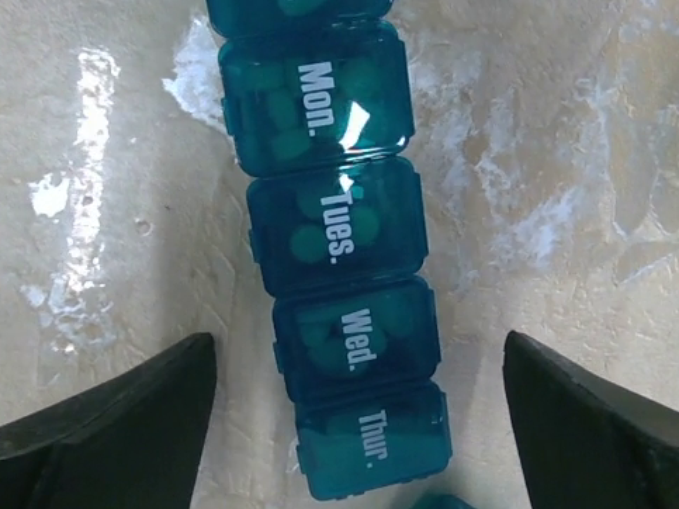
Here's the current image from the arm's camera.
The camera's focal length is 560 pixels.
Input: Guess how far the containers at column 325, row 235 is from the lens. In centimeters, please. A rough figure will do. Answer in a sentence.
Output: From the lens, the containers at column 325, row 235 is about 13 centimeters away.
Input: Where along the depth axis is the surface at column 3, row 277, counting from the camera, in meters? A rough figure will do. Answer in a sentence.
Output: Measured from the camera, the surface at column 3, row 277 is 0.14 meters away.
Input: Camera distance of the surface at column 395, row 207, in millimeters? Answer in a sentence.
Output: The surface at column 395, row 207 sits 129 millimeters from the camera.
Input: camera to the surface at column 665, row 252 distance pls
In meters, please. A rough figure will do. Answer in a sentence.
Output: The camera is separated from the surface at column 665, row 252 by 0.17 meters.
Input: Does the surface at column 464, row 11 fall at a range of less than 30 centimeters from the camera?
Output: Yes
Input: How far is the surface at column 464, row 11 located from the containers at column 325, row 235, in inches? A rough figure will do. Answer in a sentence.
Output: The surface at column 464, row 11 and the containers at column 325, row 235 are 3 inches apart.
